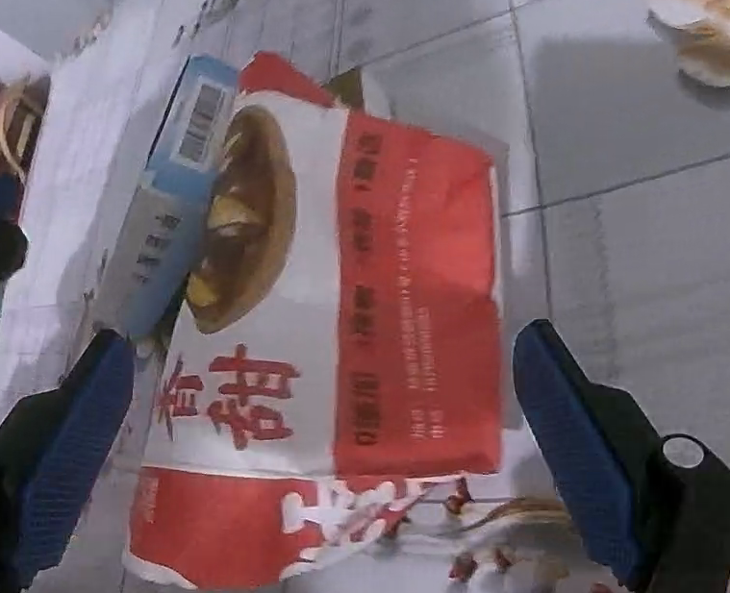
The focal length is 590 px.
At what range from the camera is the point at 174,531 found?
13.0cm

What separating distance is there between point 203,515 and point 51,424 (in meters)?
0.06

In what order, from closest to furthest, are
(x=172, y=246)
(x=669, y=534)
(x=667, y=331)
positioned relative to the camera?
1. (x=669, y=534)
2. (x=667, y=331)
3. (x=172, y=246)

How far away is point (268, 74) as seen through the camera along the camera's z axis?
0.17 metres

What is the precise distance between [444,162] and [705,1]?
0.13m

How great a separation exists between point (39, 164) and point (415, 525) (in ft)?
1.54

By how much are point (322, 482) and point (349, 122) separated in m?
0.10

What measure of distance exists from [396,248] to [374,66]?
0.15 meters

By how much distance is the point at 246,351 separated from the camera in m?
0.14

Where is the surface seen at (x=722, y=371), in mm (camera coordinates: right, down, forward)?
(106, 27, 153)

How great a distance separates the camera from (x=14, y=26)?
1.06 meters

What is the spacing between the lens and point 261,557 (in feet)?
0.44

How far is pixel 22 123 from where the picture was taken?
1.07 meters

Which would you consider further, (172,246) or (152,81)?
(152,81)

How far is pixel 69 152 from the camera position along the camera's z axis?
1.469 ft

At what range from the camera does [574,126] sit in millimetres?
205

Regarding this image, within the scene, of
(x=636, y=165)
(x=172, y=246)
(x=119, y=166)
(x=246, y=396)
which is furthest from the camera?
(x=119, y=166)

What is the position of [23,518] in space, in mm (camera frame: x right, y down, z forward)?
(-45, 33, 68)

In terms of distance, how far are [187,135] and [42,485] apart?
0.485 ft

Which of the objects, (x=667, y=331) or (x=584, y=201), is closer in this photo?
(x=667, y=331)

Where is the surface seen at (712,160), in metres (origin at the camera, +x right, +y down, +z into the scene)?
(0.118, -0.040, 0.172)

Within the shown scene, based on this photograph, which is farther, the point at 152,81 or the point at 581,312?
the point at 152,81

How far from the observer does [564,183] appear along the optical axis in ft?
0.66
